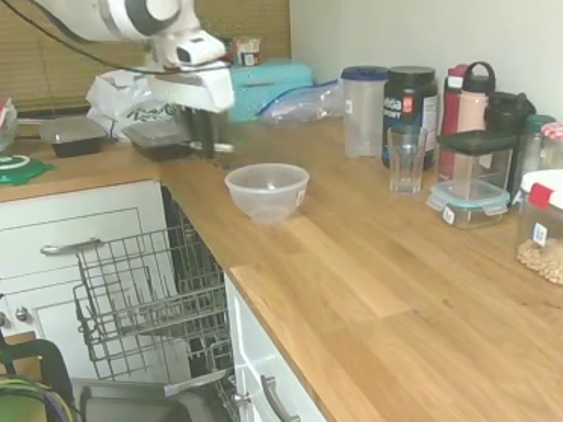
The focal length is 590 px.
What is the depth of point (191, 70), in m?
0.945
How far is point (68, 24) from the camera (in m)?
0.873
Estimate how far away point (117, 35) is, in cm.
87.2
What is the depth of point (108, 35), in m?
0.876
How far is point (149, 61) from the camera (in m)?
1.027
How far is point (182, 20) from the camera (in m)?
0.928
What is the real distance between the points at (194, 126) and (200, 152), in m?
0.050
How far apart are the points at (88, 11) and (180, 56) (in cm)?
14.3
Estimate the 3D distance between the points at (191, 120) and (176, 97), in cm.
4.5
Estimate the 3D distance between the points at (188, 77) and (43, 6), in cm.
22.6
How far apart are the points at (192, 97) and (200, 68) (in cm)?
7.4
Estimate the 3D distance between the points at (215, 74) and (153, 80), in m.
0.174
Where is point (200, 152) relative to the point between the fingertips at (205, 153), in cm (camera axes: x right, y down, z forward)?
-0.7, -0.1, -0.7
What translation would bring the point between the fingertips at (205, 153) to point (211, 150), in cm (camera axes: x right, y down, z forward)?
1.2, -0.4, -0.5
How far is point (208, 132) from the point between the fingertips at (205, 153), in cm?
4.5
